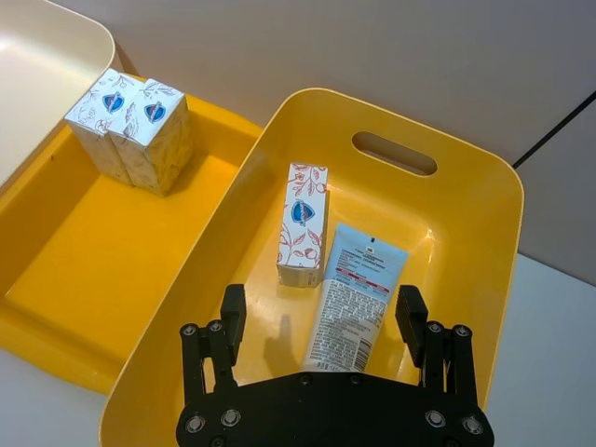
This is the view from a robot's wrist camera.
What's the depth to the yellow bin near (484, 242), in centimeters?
~30.3 centimeters
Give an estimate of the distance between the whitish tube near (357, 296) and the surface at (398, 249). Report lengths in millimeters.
~75 millimeters
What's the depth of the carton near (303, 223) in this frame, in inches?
~12.1 inches
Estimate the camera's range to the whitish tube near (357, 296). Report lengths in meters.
~0.322 meters
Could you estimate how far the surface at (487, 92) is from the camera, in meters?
~0.248 meters
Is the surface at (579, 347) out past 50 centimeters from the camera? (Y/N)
N
